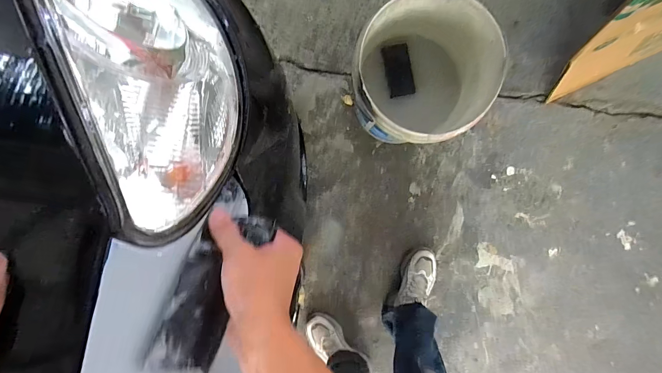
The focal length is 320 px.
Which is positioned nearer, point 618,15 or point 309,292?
point 618,15

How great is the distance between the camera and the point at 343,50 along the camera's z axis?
995mm

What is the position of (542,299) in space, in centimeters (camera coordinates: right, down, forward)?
(68.9, 36.9, 104.9)

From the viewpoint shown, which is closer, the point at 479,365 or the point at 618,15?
the point at 618,15

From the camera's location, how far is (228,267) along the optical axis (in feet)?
0.868

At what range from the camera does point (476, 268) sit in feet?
3.416

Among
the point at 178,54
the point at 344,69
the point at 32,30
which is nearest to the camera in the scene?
the point at 32,30

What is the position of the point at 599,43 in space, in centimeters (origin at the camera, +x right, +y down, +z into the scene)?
(64.2, -34.2, 76.7)

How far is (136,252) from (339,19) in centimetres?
95.2

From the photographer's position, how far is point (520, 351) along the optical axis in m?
1.059

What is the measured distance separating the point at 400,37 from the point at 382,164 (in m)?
0.373

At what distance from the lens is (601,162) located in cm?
100.1

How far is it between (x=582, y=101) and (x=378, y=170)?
0.662 metres

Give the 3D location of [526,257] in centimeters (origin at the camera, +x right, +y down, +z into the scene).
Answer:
(63.4, 22.9, 104.2)

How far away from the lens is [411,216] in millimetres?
1036

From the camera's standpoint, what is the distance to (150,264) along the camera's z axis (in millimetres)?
264

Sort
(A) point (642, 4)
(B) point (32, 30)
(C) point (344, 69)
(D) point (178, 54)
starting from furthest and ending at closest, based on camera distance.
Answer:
1. (C) point (344, 69)
2. (A) point (642, 4)
3. (D) point (178, 54)
4. (B) point (32, 30)

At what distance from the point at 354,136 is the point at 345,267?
42.8cm

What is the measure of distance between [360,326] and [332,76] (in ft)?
2.678

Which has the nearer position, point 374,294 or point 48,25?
point 48,25

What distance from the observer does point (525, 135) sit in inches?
40.29

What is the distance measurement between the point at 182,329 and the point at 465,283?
0.981 meters

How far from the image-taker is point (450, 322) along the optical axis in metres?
1.060
